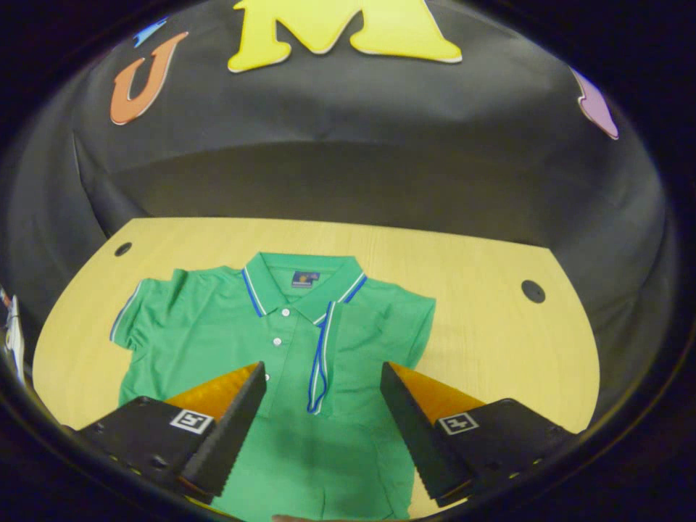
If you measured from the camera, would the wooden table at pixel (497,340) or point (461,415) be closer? point (461,415)
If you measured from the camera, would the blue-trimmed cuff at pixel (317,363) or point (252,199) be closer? the blue-trimmed cuff at pixel (317,363)
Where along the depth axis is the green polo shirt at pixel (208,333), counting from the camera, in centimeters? about 23.4 centimeters
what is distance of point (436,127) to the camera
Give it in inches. about 9.8 inches
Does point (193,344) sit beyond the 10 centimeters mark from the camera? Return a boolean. true
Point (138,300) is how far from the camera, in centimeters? about 25.9 centimeters
